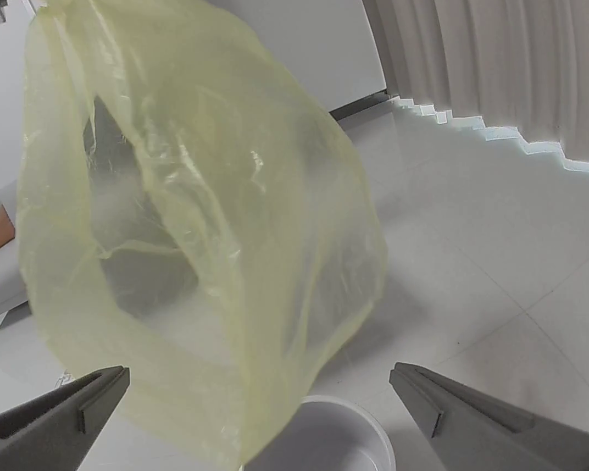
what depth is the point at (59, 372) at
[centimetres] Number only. 91.5
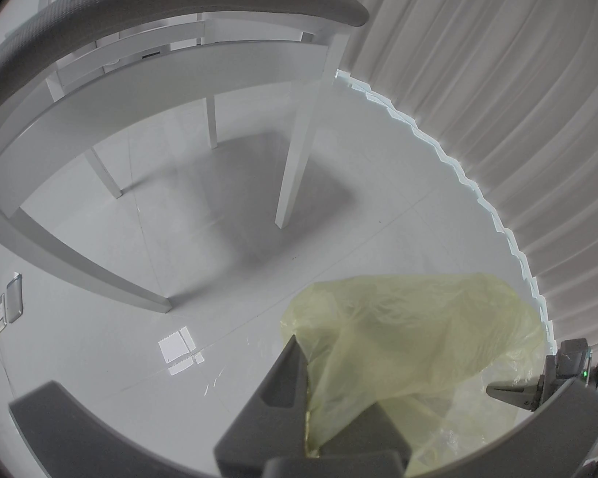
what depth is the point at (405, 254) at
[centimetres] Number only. 52.7
